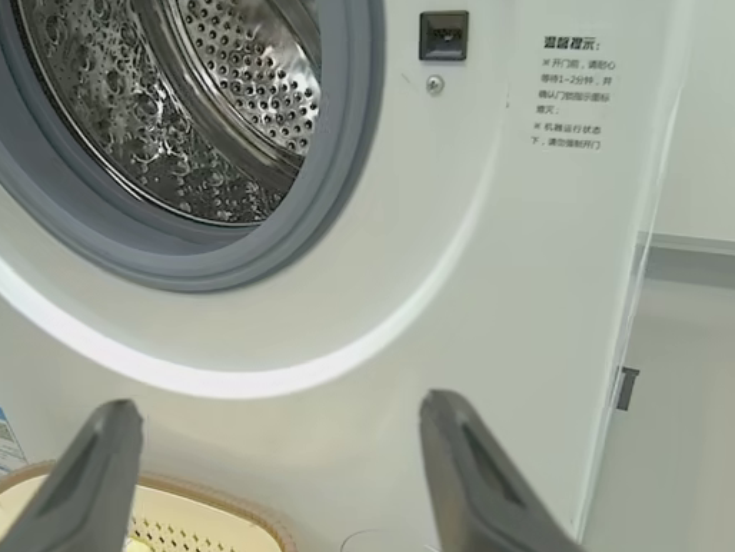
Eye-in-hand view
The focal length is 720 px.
**What would a ruler say the printed notice at (579, 79) is, lengthwise, in inches? No need to be exact. Reply in plain English.**
Around 2 inches long.

**Please check if the printed notice at (579, 79)'s width goes beyond 0.7 inches. (Y/N)**
Y

**Is it the printed notice at (579, 79) or the basket that's closer to the camera? Reply in plain English.**
The printed notice.

